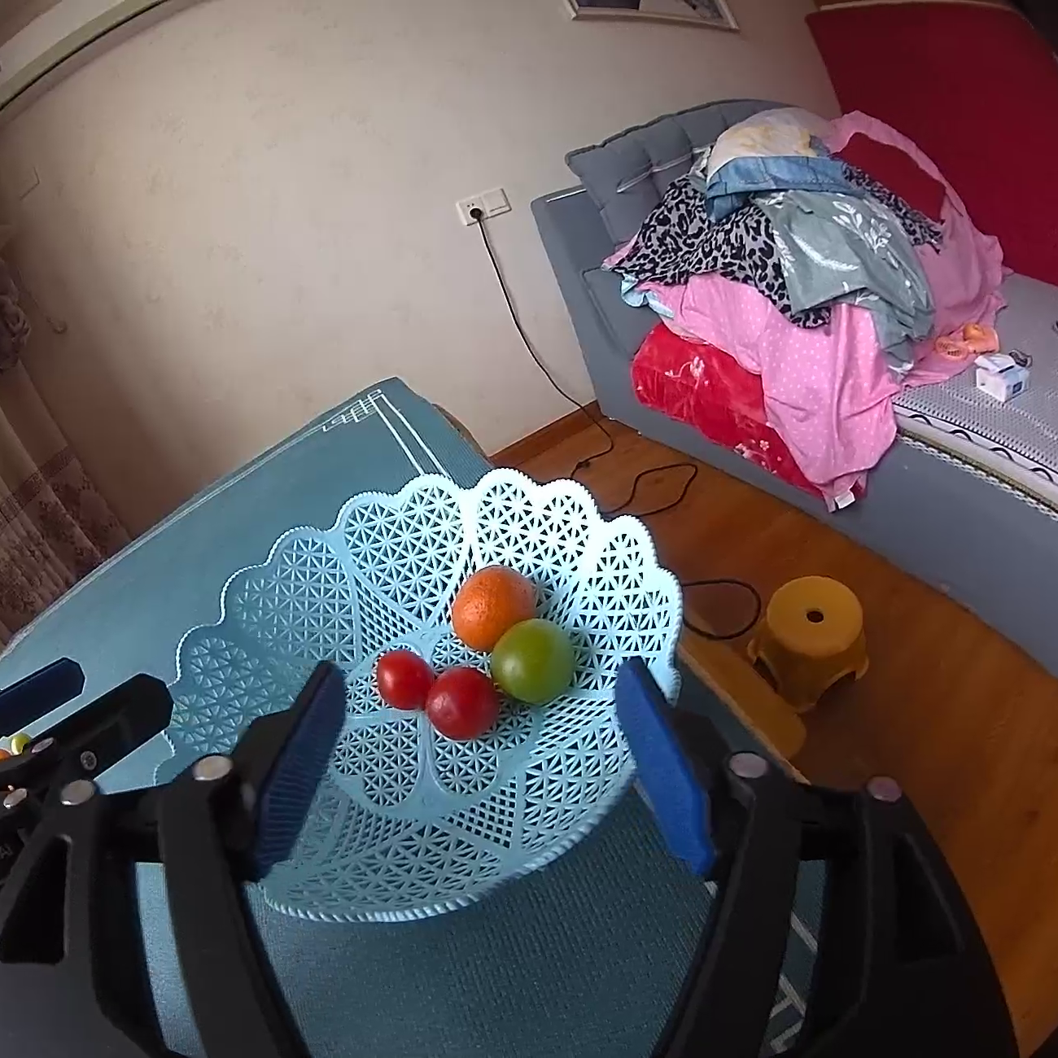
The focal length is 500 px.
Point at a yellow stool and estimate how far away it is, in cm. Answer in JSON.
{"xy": [811, 636], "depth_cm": 72.5}
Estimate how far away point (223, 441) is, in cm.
141.9
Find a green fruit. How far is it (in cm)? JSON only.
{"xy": [532, 660], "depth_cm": 18.3}
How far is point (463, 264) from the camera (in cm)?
145.9
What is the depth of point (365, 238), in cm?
131.6
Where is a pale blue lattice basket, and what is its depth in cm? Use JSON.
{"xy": [290, 587], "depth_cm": 25.0}
